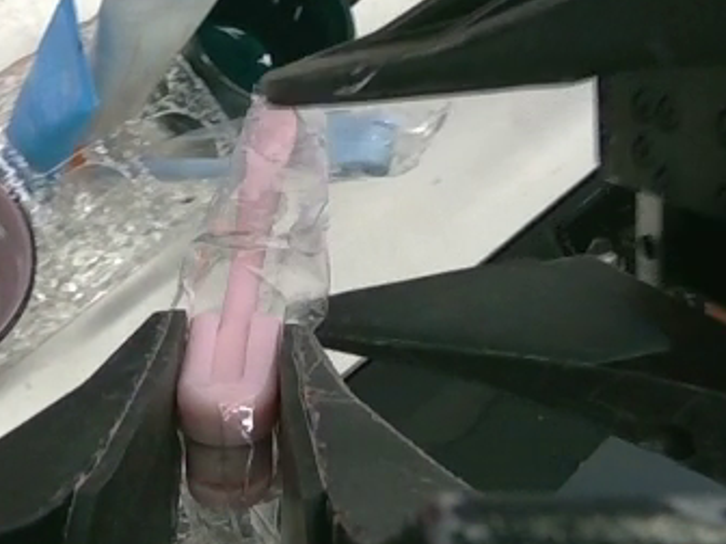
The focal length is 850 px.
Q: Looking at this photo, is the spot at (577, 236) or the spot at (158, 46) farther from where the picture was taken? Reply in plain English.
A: Comparing the spot at (158, 46) and the spot at (577, 236), the more distant object is the spot at (577, 236).
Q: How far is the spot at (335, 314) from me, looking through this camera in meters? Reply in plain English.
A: The distance between the lens and the spot at (335, 314) is 0.191 m.
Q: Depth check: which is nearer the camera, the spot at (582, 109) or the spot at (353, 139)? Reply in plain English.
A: Comparing the spot at (582, 109) with the spot at (353, 139), the nearer to the camera is the spot at (353, 139).
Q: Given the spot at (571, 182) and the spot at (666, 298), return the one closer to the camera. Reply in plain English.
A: In this photo, of the spot at (571, 182) and the spot at (666, 298), the one closer to the camera is the spot at (666, 298).
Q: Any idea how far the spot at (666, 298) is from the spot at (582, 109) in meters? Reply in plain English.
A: Measured in 3D, the distance from the spot at (666, 298) to the spot at (582, 109) is 0.454 m.
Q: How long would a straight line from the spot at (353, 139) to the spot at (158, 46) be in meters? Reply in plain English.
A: The distance of the spot at (353, 139) from the spot at (158, 46) is about 0.088 m.
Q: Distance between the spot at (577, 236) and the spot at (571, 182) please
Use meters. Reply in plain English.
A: Measured in 3D, the distance from the spot at (577, 236) to the spot at (571, 182) is 0.042 m.
